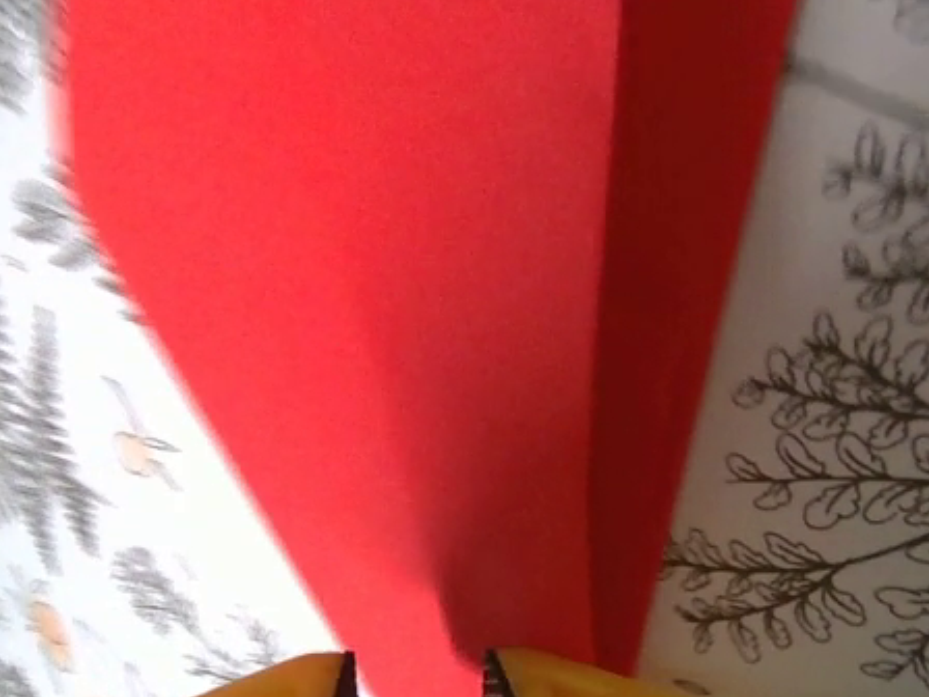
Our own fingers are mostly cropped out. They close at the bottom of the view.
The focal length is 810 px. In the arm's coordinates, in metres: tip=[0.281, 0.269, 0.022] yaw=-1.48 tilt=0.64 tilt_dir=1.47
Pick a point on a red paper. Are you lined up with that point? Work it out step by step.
Red paper: pixel (366, 193)
Going straight down, the gripper lands at: (472, 640)
Gap right in the picture ≈ -0.013 m
Gap up in the picture ≈ 0.054 m
Picture right, in the arm's axes = (cos(yaw), sin(yaw)) = (cos(-1.48), sin(-1.48)) = (0.091, -0.996)
Picture up, in the arm's axes = (-sin(yaw), cos(yaw)) = (0.996, 0.091)
Move = gap right × picture right + gap up × picture up = -0.013 × (0.091, -0.996) + 0.054 × (0.996, 0.091) = (0.053, 0.018) m
Goal = tip + move = (0.281, 0.269) + (0.053, 0.018) = (0.334, 0.287) m
Distance to move = √(0.053² + 0.018²) = 0.056 m
Lined up (within 0.02 m)? 0.056 ≥ 0.02, so no
